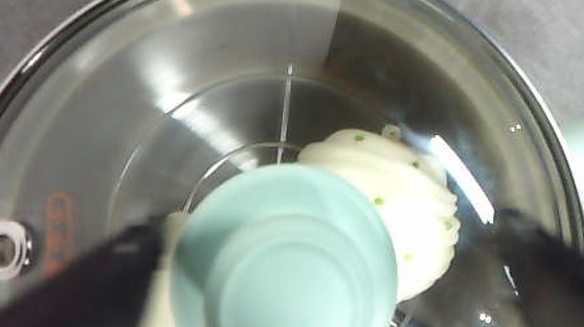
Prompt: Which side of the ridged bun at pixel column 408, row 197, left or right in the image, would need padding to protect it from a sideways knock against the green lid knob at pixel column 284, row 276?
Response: left

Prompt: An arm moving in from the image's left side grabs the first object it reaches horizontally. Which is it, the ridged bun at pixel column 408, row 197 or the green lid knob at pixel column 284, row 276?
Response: the green lid knob

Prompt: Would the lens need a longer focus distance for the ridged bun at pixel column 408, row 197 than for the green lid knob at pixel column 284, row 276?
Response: yes

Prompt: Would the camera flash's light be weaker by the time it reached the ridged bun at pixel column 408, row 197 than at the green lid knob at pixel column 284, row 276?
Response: yes

